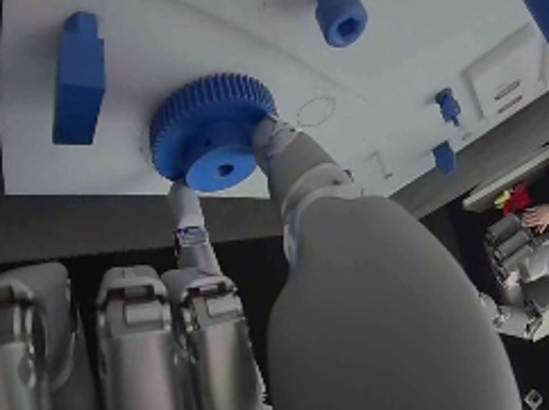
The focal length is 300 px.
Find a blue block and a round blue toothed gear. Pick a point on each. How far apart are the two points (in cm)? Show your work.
Blue block: at (82, 78), depth ≈ 6.3 cm
Round blue toothed gear: at (200, 137), depth ≈ 12.1 cm
Difference in the image plane ≈ 1.7 cm
Depth difference = 12.1 − 6.3 = 5.8 cm
Distance = √(difference in the image plane² + depth difference²) = √(1.7² + 5.8²) = 6.0 cm
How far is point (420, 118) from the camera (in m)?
0.21
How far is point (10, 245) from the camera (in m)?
0.16
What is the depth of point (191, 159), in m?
0.12
